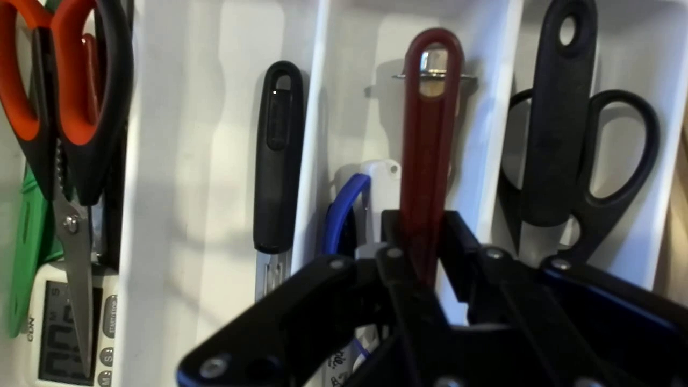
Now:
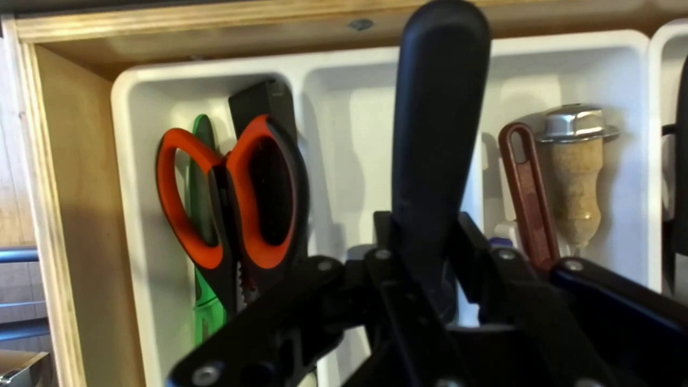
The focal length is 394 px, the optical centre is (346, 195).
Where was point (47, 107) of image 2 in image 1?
out of view
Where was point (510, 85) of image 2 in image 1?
[391, 20]
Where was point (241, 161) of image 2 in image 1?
[64, 23]
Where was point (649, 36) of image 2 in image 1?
out of view
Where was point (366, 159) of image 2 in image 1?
[230, 71]
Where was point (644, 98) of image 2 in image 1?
[501, 44]
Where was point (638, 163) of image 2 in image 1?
[486, 113]
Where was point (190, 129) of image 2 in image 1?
out of view
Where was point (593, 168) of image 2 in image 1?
hidden
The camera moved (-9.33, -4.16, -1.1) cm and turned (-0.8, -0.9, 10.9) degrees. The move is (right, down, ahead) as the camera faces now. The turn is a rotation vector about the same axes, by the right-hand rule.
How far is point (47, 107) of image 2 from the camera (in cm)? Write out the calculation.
In image 1: out of view, so can't triangulate
Depth ≈ 17.1 cm
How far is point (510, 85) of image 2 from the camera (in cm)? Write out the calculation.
In image 1: (391, 20)
Lens distortion: small
With the camera's turn undone = (391, 20) rotated by (0.8, 0.9, -10.9) degrees = (363, 7)
Shift in x = 363 - 510 = -147 px
Pixels from centre = 363 - 346 = 17 px
Depth = (focal length · move right - pixels from centre · move ahead) / shift = (394 · (-9.33) - 17 · (-1.1)) / (-147) = (-3676.02 - (-18.7)) / (-147) = -3657.32 / (-147) = 24.9 cm
